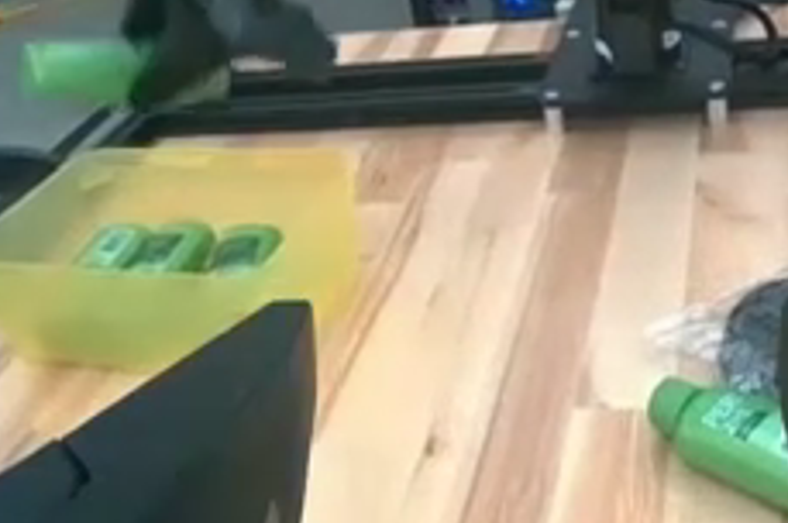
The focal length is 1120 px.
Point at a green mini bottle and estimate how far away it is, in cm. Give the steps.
Position in the image: (720, 424)
Edge pixels: (718, 476), (754, 398)
Size in the image = √((754 − 718)² + (476 − 398)²) = 86 px
True size ≈ 3.4 cm
Distance from the camera = focal length × true size / size in the image = 1120 × 3.4 / 86 = 44.3 cm
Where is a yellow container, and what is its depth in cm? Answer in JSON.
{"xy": [101, 318], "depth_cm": 56.2}
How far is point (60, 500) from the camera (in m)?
0.07
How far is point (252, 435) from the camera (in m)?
0.08
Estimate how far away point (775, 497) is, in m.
0.41
